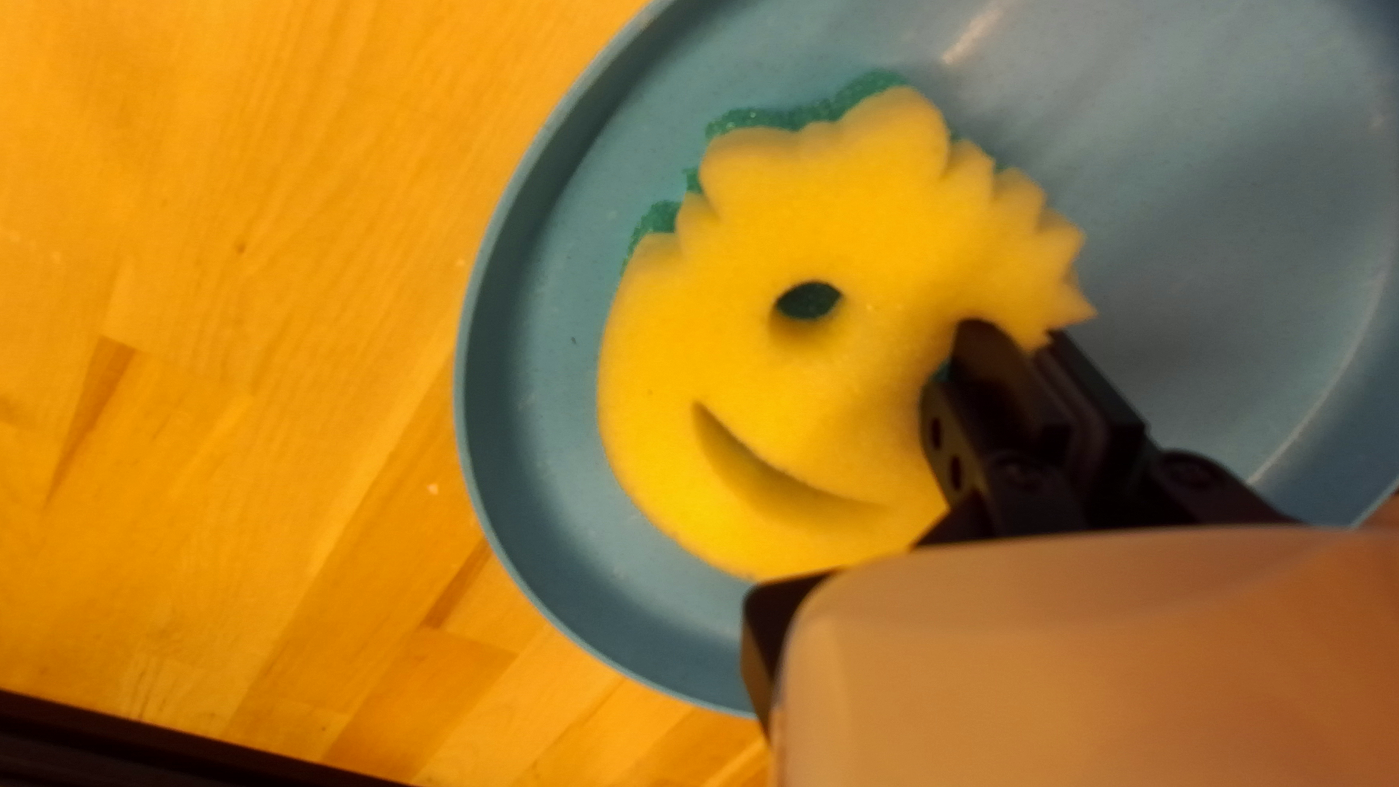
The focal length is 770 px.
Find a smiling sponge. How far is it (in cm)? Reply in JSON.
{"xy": [852, 236], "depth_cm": 13.8}
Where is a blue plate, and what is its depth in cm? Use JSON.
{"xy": [1192, 113], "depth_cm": 16.9}
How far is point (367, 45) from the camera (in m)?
0.150
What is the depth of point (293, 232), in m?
0.170
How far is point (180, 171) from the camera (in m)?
0.161
